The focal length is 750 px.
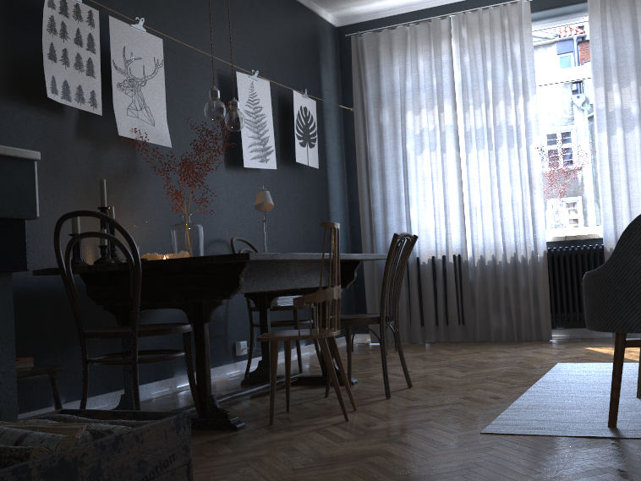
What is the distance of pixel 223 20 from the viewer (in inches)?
206

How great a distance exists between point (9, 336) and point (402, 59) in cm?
525

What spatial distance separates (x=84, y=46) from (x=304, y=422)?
7.16 ft

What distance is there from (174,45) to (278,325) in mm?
1863

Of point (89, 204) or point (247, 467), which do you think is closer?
point (247, 467)

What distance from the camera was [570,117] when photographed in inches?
248

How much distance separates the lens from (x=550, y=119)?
6.39 meters

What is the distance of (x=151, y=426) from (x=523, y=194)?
495cm

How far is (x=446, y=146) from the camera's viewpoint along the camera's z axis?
641 centimetres

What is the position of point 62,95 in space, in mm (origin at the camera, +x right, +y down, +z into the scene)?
(-1249, -703, 3668)

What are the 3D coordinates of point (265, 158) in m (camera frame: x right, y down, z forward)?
(-0.40, -0.59, 5.43)

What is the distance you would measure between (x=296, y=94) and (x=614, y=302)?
3.79 metres

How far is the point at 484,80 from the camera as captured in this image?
20.3 feet

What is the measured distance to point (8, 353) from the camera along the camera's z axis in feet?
6.07

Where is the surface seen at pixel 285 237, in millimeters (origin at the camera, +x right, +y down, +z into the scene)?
(-271, -19, 5814)

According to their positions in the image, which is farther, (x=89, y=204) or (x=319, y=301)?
(x=89, y=204)

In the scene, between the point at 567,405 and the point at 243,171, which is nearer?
the point at 567,405

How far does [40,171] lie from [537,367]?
2.97m

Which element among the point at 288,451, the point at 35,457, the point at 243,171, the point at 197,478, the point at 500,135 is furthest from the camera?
the point at 500,135

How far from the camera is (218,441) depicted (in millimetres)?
2906

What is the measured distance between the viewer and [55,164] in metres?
3.72

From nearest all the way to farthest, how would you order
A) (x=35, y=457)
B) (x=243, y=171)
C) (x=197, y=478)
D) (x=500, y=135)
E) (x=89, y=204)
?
(x=35, y=457)
(x=197, y=478)
(x=89, y=204)
(x=243, y=171)
(x=500, y=135)

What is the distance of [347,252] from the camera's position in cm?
689
